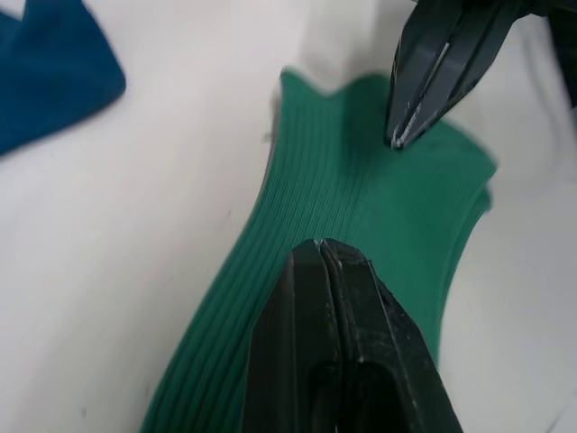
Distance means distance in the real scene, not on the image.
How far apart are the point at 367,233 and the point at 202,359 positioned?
6.4 cm

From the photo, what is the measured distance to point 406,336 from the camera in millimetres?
62

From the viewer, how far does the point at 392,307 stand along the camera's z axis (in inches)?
2.68

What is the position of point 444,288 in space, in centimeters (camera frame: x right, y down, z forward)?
(5.5, 2.6, 12.4)

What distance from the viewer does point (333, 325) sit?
2.37 inches

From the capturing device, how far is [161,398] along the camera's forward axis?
7.6 cm

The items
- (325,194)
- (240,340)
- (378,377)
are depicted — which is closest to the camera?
(378,377)

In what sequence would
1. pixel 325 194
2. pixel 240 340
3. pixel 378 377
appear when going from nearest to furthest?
1. pixel 378 377
2. pixel 240 340
3. pixel 325 194

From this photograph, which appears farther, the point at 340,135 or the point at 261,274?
the point at 340,135

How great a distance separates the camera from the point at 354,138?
13.3 cm

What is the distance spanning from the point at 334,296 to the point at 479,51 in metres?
0.107

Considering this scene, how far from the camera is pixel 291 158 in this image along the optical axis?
12.2 centimetres

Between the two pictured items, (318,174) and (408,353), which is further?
(318,174)

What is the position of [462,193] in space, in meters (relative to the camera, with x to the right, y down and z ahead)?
(0.070, -0.009, 0.143)

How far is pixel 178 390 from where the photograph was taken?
76 millimetres

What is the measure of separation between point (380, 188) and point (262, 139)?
47 mm

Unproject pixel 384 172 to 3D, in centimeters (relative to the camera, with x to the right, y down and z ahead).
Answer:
(3.5, -1.5, 12.9)

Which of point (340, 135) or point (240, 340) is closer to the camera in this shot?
point (240, 340)

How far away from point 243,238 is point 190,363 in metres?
0.038

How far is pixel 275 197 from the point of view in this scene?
0.112m

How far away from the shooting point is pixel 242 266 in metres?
0.095

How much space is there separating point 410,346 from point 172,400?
0.051 metres

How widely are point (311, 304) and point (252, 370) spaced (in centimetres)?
1.5
